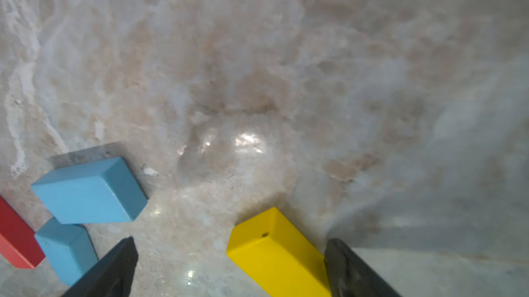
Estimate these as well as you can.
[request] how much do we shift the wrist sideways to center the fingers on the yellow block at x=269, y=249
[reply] right 14 millimeters
